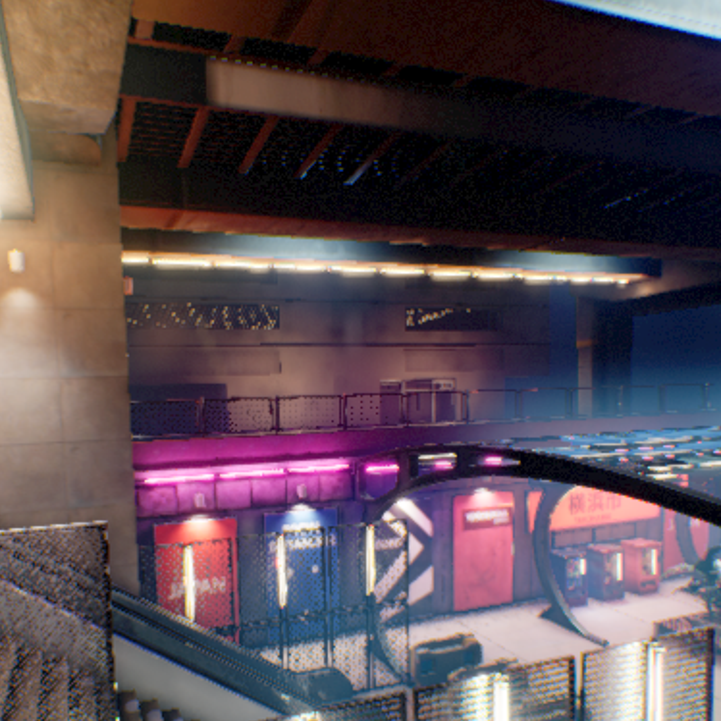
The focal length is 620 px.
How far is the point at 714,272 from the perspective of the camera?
104 feet

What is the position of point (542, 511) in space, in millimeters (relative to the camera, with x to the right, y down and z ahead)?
(6506, 5632, 22681)

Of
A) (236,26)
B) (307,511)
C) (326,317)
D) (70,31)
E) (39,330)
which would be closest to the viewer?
(70,31)

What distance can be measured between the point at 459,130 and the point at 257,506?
41.2ft

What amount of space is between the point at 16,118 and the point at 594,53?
9.06 m

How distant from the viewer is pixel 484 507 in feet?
76.0

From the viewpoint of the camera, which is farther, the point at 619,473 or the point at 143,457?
the point at 143,457

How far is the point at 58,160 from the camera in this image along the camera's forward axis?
13639 millimetres

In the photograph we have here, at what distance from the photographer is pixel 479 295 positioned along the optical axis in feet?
161

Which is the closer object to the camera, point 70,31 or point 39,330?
point 70,31

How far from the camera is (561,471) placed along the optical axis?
39.7 ft

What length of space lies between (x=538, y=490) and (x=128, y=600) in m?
16.4

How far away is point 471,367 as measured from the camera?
48884mm

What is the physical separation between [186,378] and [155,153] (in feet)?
74.3

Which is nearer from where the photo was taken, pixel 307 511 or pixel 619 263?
pixel 307 511

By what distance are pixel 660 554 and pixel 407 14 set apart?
24903mm

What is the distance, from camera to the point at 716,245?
28.0m

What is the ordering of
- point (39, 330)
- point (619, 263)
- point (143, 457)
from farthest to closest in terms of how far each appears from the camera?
point (619, 263)
point (143, 457)
point (39, 330)

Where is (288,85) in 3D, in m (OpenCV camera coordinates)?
(-1.91, -6.68, 16.35)

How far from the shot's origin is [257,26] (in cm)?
969

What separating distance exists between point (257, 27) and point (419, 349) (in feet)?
124

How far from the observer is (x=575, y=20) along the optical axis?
33.9 feet

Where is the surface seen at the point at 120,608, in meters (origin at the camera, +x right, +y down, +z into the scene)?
(-4.80, 4.95, 11.31)
